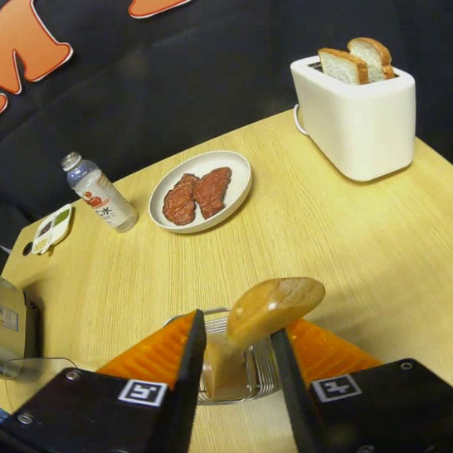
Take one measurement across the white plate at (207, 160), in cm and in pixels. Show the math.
True span ≈ 19.6 cm
Opposite edges: (152, 219), (250, 165)
Span in the image = sqrt((250 - 152)^2 + (219 - 165)^2) = 112 px
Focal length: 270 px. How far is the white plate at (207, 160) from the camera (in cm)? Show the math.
Distance = focal length * true span / span in the image = 270 * 19.6 / 112 = 47.2 cm
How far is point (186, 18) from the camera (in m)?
0.417
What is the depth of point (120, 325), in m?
0.312
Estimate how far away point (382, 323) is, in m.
0.199
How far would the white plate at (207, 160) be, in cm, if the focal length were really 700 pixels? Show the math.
Distance = focal length * true span / span in the image = 700 * 19.6 / 112 = 122.5 cm
